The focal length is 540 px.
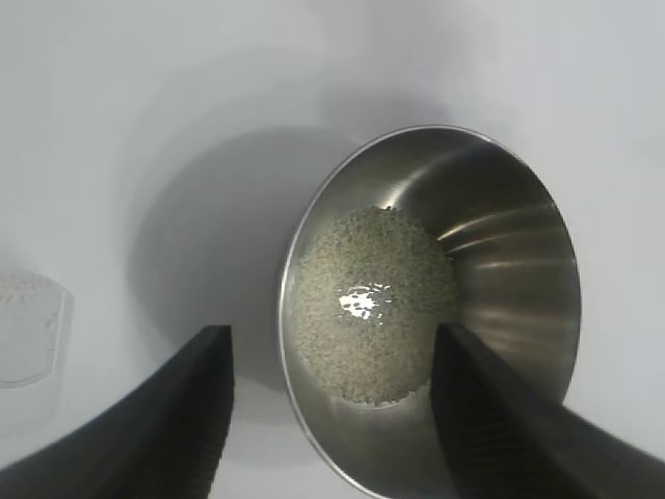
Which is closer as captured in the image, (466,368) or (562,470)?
(562,470)

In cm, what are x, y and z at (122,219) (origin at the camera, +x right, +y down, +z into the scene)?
(-13.6, -1.3, 32.8)

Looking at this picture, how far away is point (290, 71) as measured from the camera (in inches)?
14.95

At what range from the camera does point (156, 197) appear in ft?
1.108

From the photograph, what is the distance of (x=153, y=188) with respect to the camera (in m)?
0.337

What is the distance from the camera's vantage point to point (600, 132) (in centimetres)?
46.4

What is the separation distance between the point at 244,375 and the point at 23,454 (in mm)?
129

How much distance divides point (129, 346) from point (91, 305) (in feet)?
0.109

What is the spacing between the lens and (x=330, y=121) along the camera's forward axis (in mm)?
391

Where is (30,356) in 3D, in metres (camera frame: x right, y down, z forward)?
(-0.176, 0.065, 0.303)

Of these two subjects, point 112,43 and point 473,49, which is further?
point 473,49

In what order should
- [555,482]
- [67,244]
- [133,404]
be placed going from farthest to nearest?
[67,244] → [133,404] → [555,482]

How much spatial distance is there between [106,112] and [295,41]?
138 millimetres

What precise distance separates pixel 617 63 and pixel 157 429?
0.514 metres

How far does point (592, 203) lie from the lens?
1.509 feet

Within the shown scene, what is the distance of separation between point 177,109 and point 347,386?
21.3cm

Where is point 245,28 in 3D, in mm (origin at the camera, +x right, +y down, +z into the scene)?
(-68, -144, 367)

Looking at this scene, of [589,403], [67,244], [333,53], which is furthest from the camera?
[589,403]

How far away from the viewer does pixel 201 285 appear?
34.9cm

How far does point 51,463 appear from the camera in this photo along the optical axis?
0.229 ft

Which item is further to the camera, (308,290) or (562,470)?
(308,290)

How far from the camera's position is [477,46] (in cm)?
42.3

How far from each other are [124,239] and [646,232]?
44.1 cm
